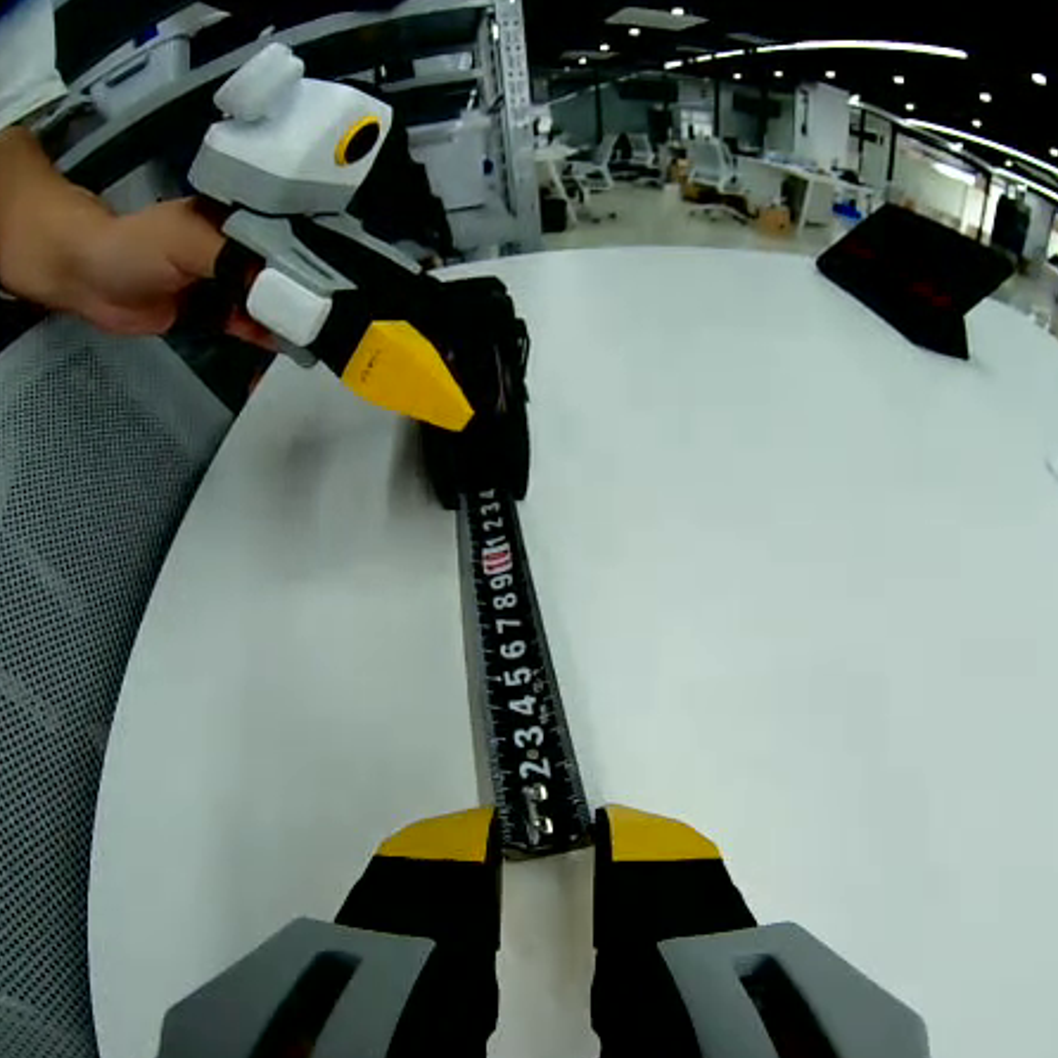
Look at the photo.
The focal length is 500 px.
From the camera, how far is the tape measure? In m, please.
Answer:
0.14
